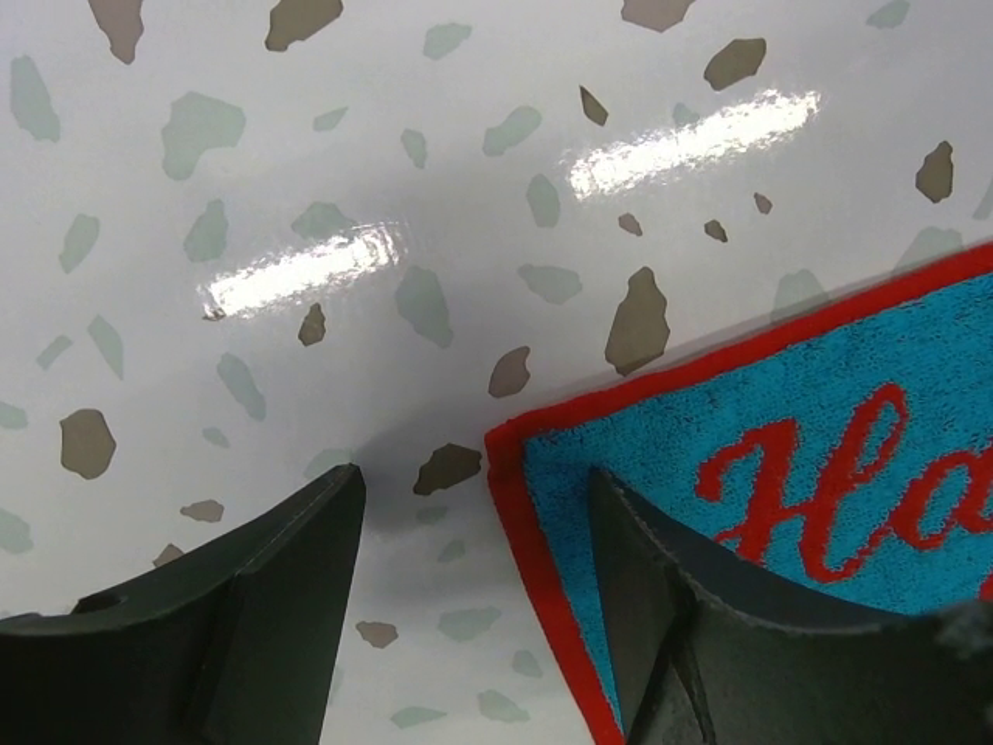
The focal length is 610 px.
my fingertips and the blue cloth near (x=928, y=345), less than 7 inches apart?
yes
